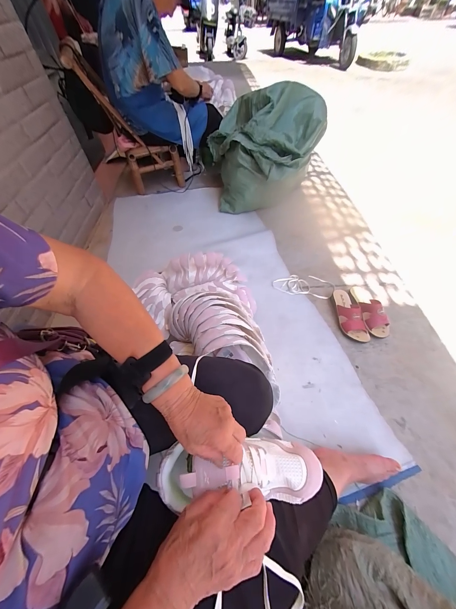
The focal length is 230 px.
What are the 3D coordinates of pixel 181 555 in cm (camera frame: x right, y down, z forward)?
(-4.6, 24.7, 22.3)

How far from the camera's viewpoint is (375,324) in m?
0.802

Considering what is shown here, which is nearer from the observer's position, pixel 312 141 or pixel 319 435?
pixel 319 435

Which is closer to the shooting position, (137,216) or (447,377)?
(447,377)

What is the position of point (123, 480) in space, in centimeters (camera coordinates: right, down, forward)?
(-13.7, 23.1, 29.6)

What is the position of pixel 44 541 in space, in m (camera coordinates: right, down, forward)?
(-0.160, 0.207, 0.197)

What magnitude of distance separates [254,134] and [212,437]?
1.180 metres

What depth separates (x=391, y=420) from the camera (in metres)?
0.678

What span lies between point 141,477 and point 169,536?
3.51 inches

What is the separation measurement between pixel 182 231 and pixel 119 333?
0.995 metres

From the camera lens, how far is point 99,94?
99.5 cm

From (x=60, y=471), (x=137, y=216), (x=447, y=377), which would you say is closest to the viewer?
(x=60, y=471)

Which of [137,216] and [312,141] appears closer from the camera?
[312,141]

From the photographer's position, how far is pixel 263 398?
379mm

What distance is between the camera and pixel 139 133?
3.630ft

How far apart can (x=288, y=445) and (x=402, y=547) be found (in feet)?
1.580

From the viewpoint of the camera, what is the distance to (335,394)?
0.706 m

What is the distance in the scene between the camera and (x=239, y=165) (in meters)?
1.079

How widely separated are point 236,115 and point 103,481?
1.486 metres

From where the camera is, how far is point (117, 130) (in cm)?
113.1

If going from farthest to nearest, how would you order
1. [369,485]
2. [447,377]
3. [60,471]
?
[447,377] > [369,485] > [60,471]

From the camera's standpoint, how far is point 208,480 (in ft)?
0.987

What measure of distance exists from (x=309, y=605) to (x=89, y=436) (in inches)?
20.83
